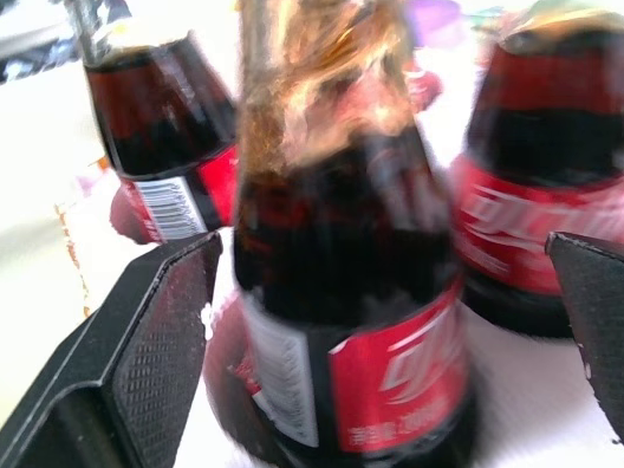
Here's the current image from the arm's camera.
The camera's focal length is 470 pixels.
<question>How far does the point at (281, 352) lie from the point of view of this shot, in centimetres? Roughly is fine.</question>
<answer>Roughly 10 cm.</answer>
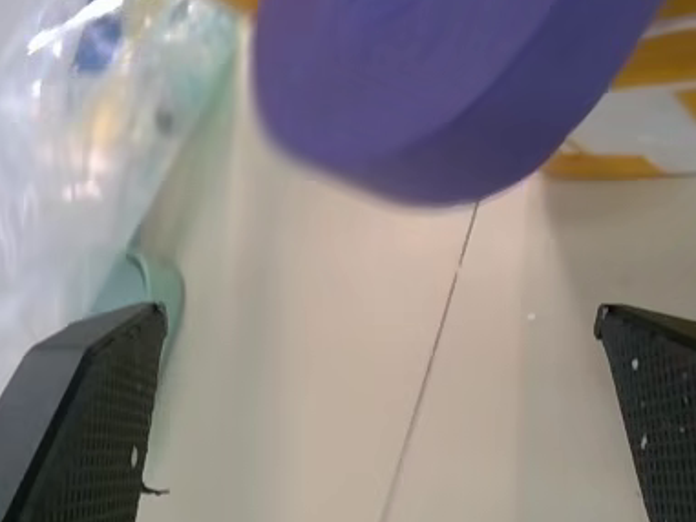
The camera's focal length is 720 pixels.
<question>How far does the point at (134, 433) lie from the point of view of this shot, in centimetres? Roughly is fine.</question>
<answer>Roughly 8 cm.</answer>
